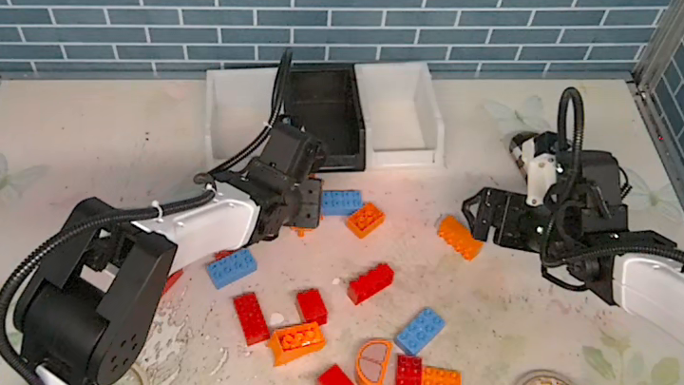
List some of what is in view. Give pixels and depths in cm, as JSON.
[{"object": "red lego", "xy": [373, 282], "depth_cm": 96.3}, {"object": "orange lego", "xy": [444, 383], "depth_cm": 87.0}, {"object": "small red lego", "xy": [310, 304], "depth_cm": 93.4}, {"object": "orange lego", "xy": [288, 344], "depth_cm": 89.5}, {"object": "orange arch lego", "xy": [374, 356], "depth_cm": 87.9}, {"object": "blue lego", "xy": [224, 272], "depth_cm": 97.6}]
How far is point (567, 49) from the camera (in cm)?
123.0
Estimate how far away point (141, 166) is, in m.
1.102
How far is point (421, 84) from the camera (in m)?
1.157
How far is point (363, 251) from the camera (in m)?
1.020
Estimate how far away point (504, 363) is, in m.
0.911
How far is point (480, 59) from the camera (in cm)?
124.9
